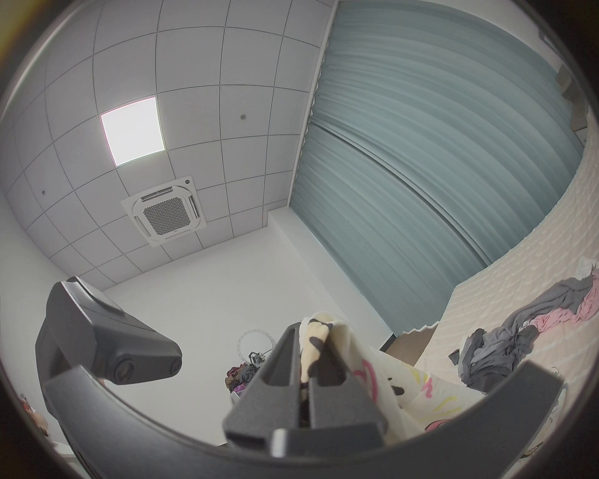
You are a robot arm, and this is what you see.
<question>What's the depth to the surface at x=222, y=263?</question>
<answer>8.3 feet</answer>
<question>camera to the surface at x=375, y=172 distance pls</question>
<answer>4.8 feet</answer>
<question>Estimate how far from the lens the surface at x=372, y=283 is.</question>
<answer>6.6 feet</answer>
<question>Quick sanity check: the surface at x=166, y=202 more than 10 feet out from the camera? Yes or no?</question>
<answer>no</answer>
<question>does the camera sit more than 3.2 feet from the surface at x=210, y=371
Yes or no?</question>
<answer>yes</answer>
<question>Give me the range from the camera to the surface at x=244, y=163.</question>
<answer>6.4 feet</answer>
